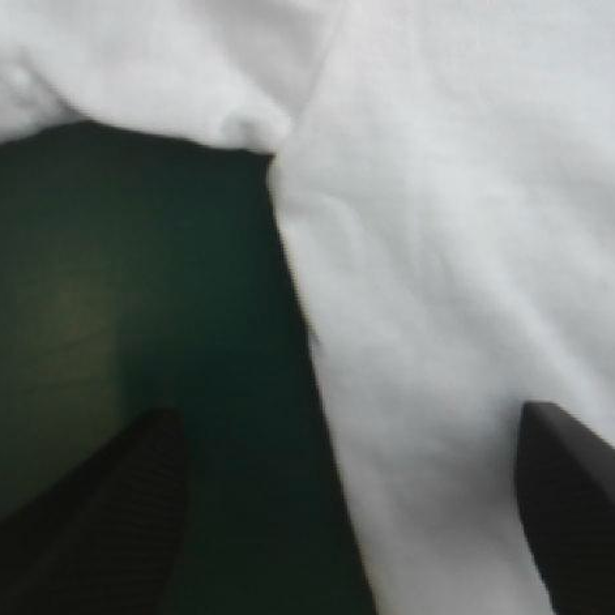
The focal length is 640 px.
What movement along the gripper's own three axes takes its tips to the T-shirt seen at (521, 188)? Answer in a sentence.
To bring the fingertips to the T-shirt, the gripper must move 3.1 cm to the right, 4.6 cm up and 1.6 cm forward.
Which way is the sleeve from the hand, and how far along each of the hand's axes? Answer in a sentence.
For the tool tip to get to the sleeve, move it 2.5 cm to the left, 6.6 cm up and 2.0 cm forward.
